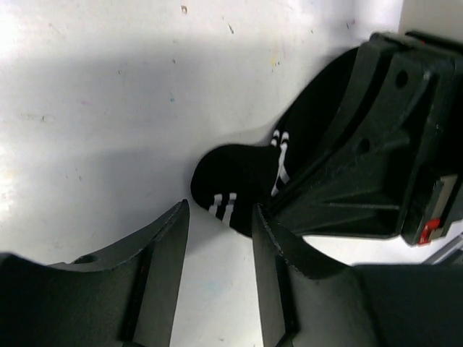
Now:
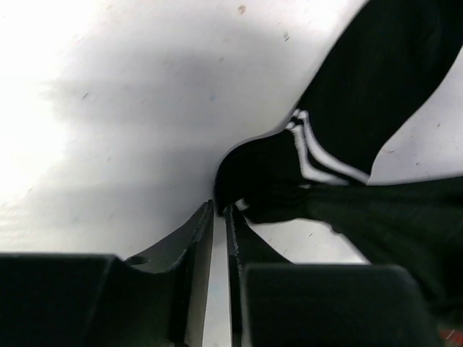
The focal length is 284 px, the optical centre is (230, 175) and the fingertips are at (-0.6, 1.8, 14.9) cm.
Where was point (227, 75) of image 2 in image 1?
[183, 76]
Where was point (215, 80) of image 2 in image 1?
[172, 82]
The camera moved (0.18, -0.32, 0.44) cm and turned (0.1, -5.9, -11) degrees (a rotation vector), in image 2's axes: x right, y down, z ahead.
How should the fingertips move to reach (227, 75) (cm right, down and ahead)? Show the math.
Match in image 1: (183, 76)
Lens distortion: small
With the camera's turn undone = (183, 76) rotated by (-0.1, 5.9, 11) degrees = (232, 73)
Parallax in x = 232 − 227 = 5 px, too small to triangulate
Depth ≈ 13.2 cm
Right of the camera = (x − centre x) × depth / focal length = (227 − 230) × 13.2 / 284 = -0.1 cm
Down from the camera = (y − centre y) × depth / focal length = (75 − 175) × 13.2 / 284 = -4.6 cm
From the fingertips = (right, down, depth) − fingertips = (-0.1, -4.6, 13.2) − (-0.6, 1.8, 14.9) = (0.5, -6.4, -1.7) cm
If I closed now, would that point be between the fingertips? no
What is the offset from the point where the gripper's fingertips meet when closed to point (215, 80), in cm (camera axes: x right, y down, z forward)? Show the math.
Match in image 1: (172, 82)
Lens distortion: small
With the camera's turn undone = (172, 82) rotated by (-0.1, 5.9, 11) degrees = (220, 77)
Parallax in x = 220 − 215 = 5 px, too small to triangulate
Depth ≈ 13.0 cm
Right of the camera = (x − centre x) × depth / focal length = (215 − 230) × 13.0 / 284 = -0.7 cm
Down from the camera = (y − centre y) × depth / focal length = (80 − 175) × 13.0 / 284 = -4.3 cm
From the fingertips = (right, down, depth) − fingertips = (-0.7, -4.3, 13.0) − (-0.6, 1.8, 14.9) = (-0.1, -6.1, -1.9) cm
If I closed now, would that point be between the fingertips? no
